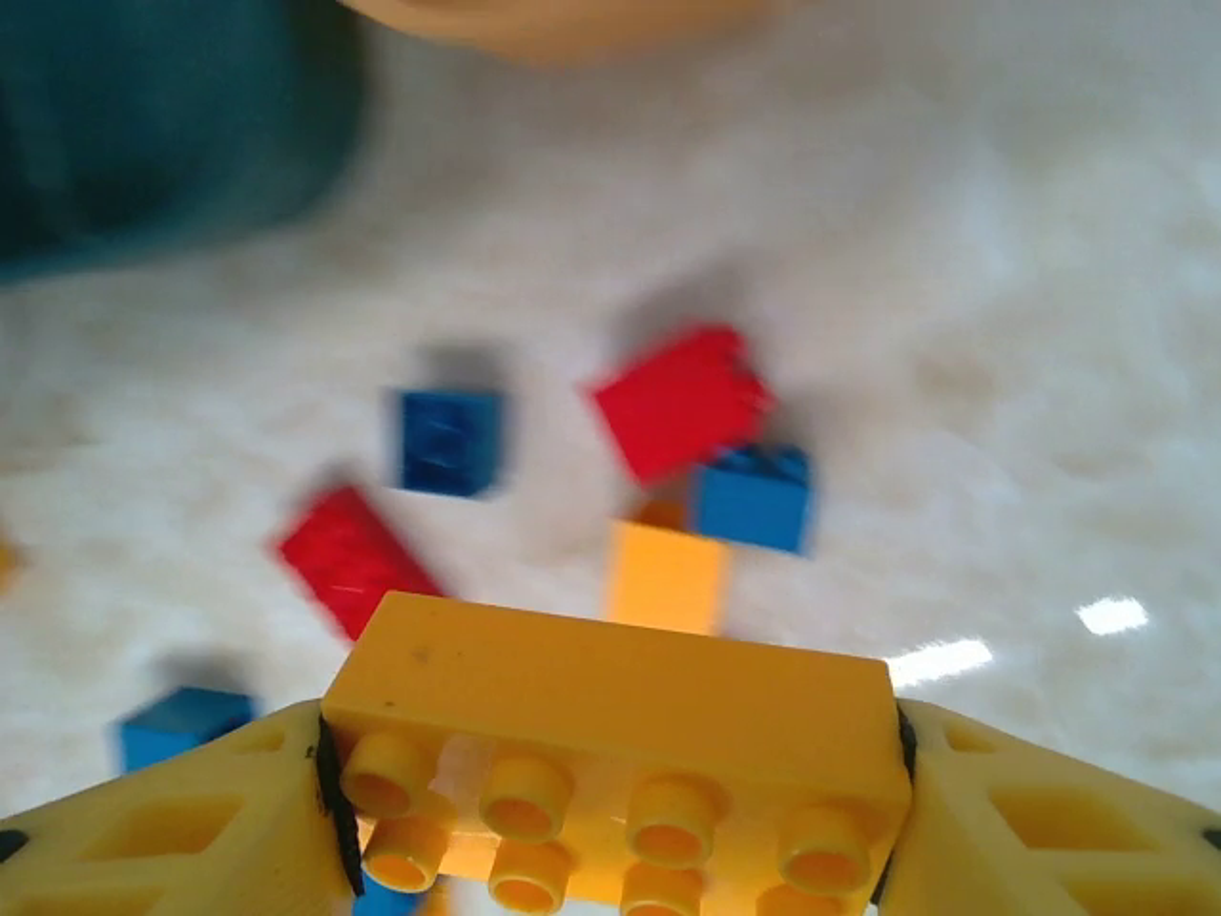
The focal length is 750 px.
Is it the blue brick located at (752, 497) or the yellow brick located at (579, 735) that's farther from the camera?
the blue brick
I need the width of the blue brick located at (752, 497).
roughly 3.1 centimeters
